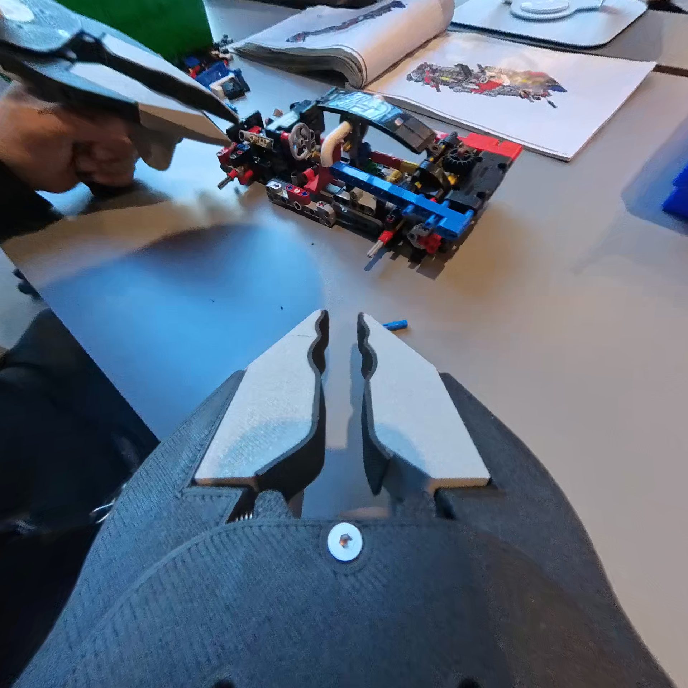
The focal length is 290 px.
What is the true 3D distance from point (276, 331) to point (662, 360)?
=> 23.3 cm
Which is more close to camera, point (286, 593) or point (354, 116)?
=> point (286, 593)
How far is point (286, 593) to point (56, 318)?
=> 29.4 cm
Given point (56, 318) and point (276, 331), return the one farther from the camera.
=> point (56, 318)
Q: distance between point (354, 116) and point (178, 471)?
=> 22.4 cm
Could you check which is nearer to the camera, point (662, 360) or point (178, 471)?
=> point (178, 471)
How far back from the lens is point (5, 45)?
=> 18.0 cm
